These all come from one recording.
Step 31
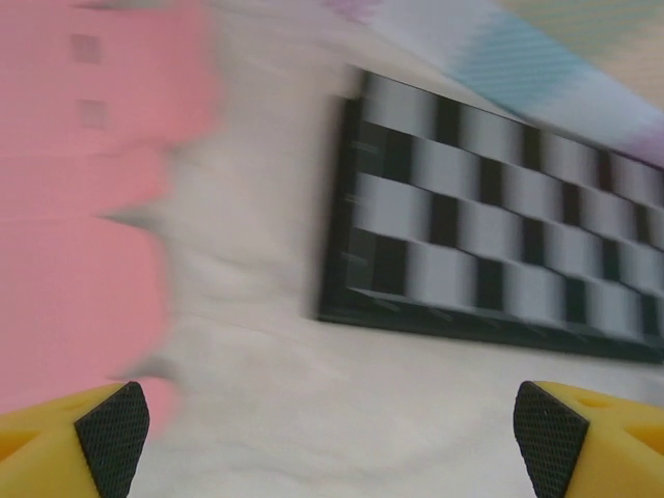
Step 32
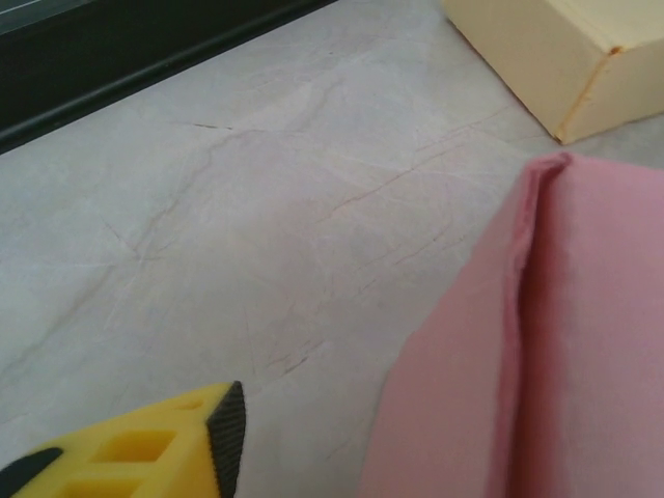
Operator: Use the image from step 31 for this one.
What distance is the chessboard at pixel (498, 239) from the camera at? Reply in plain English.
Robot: That's 30.0cm.
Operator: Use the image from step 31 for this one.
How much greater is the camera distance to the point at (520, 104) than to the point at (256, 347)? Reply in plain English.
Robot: Estimated 10.5cm.
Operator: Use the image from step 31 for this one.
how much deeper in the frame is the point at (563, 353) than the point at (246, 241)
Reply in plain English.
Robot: Just about 6.5cm.
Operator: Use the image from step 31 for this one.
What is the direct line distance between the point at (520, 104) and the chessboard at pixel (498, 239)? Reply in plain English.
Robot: Roughly 15.6cm.
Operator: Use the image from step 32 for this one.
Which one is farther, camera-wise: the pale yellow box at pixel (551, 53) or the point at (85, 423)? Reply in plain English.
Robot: the pale yellow box at pixel (551, 53)
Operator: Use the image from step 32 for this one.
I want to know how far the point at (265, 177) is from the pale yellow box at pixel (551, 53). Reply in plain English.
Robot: It comes to 12.3cm.
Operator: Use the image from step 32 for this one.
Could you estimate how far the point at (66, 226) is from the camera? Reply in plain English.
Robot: Its depth is about 15.6cm.
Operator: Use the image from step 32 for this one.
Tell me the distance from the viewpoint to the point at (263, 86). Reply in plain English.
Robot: Close to 19.4cm.
